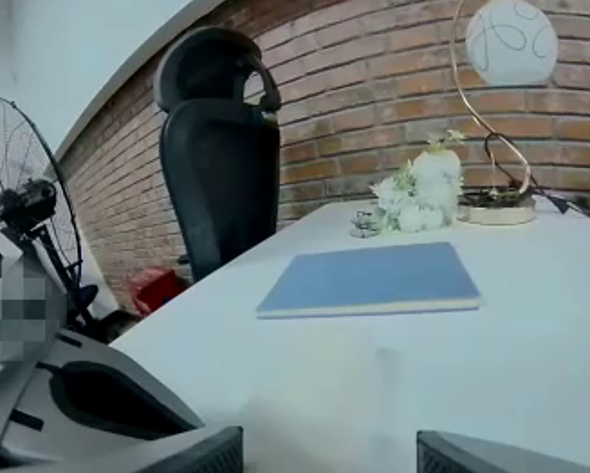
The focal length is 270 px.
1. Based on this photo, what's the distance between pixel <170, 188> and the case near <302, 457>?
14.7 inches
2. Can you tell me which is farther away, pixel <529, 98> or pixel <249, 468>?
Pixel <529, 98>
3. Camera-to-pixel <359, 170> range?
30.0 inches
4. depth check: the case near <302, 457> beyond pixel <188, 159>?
No
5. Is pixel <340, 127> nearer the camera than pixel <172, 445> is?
No
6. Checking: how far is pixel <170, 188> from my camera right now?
15.2 inches
